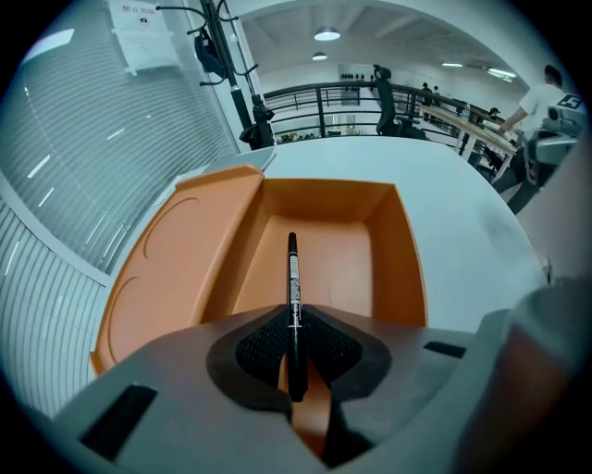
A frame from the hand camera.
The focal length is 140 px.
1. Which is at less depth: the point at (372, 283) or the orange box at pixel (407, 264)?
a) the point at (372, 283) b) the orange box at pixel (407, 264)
b) the orange box at pixel (407, 264)
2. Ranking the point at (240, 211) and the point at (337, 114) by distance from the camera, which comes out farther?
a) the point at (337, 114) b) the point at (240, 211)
a) the point at (337, 114)
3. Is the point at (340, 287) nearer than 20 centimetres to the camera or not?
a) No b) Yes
b) Yes
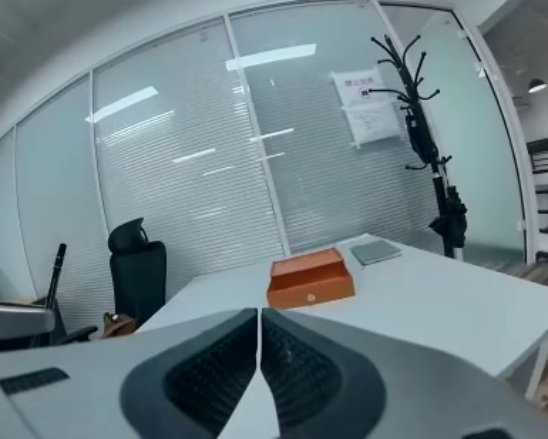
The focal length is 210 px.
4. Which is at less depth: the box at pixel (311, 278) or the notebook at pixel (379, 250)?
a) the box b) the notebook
a) the box
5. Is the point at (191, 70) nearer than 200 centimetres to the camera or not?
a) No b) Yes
b) Yes
